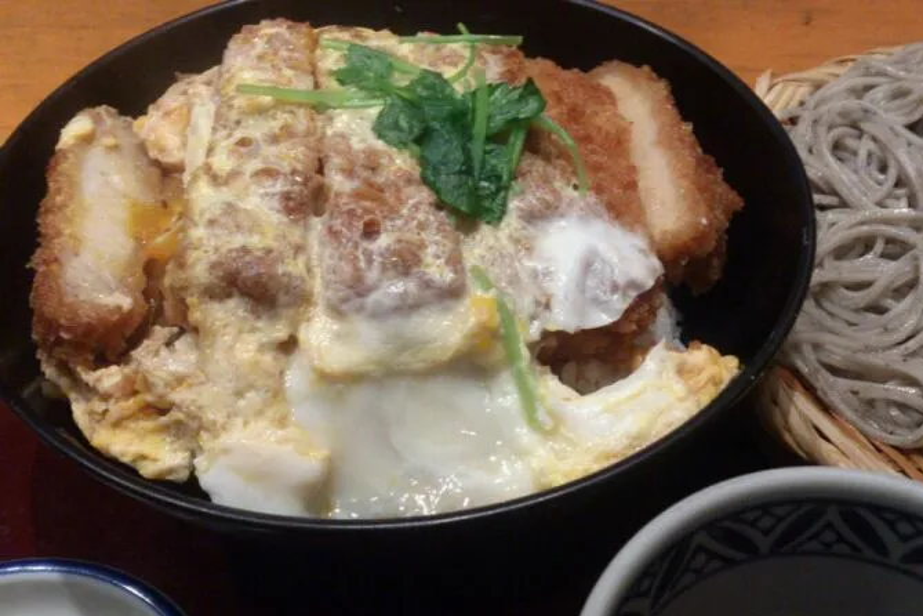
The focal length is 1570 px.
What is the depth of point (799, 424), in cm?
34.0
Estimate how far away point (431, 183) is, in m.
0.324
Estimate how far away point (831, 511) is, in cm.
26.0
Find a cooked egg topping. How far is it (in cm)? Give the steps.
Location: (364, 281)
Edge pixels: (39, 253), (734, 363)
Size in pixels = sqrt((734 - 39)**2 + (363 - 253)**2) = 704 px
True size ~ 14.3 cm
Distance from the camera = focal length * true size / size in pixels = 1570 * 14.3 / 704 = 31.9 cm
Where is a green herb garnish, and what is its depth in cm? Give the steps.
Location: (442, 120)
Edge pixels: (237, 87), (585, 178)
Size in pixels = sqrt((585 - 237)**2 + (178 - 87)**2) = 360 px
True size ~ 7.6 cm
Distance from the camera = focal length * true size / size in pixels = 1570 * 7.6 / 360 = 33.1 cm
